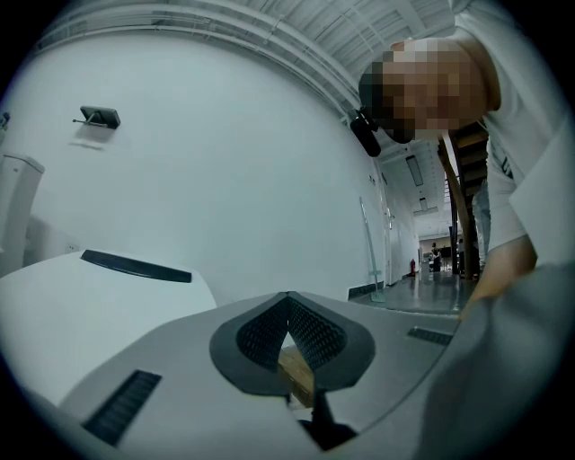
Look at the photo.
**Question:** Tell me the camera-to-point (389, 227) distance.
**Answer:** 1.598 m

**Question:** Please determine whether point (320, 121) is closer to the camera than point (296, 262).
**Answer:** No

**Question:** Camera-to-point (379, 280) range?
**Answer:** 1.353 m

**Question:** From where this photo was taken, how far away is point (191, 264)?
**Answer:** 0.458 m

